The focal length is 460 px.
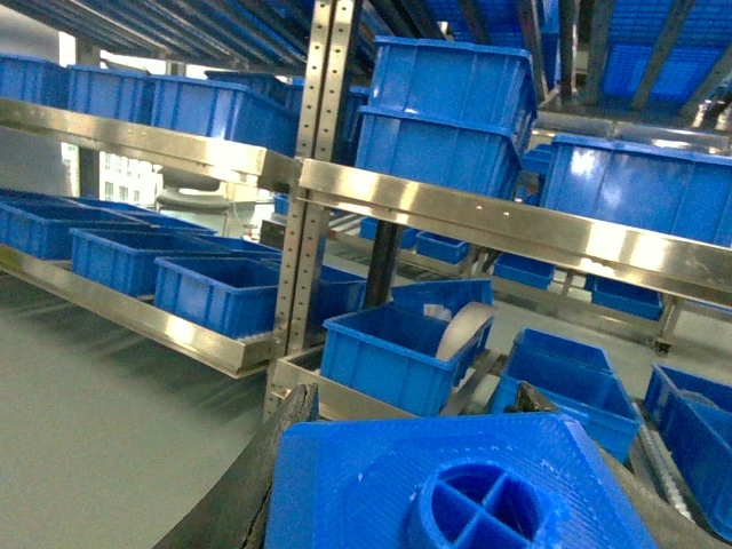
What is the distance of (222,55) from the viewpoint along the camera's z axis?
8.025 ft

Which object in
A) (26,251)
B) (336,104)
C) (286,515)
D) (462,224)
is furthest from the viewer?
(26,251)

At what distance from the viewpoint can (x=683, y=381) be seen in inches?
69.43

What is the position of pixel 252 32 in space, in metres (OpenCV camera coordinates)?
(-0.524, -1.063, 1.927)

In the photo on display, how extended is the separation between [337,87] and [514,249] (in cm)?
65.4

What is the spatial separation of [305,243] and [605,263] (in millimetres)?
792

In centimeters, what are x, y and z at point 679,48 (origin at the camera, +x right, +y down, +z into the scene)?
(84.5, -66.2, 128.2)

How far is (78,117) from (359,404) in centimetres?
129.1

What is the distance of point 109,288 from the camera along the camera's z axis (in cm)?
158.4

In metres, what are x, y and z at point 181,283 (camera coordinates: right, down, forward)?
(-0.626, -0.007, 1.473)

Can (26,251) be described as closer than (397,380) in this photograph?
No

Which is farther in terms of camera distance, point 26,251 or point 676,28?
point 26,251

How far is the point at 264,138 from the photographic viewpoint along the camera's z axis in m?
1.356

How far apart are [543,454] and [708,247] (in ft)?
3.136

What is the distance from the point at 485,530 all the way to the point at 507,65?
108.1 cm

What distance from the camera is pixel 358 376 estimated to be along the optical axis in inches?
47.92

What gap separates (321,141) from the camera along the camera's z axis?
4.137 ft

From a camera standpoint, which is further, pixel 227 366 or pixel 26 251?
pixel 26 251

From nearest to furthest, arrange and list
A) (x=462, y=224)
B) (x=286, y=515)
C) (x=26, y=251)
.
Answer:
(x=286, y=515) → (x=462, y=224) → (x=26, y=251)

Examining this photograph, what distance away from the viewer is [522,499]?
2.38 inches

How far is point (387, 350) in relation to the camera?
3.849 ft

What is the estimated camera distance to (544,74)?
1.697 meters

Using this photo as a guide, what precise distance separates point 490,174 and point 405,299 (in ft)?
2.595
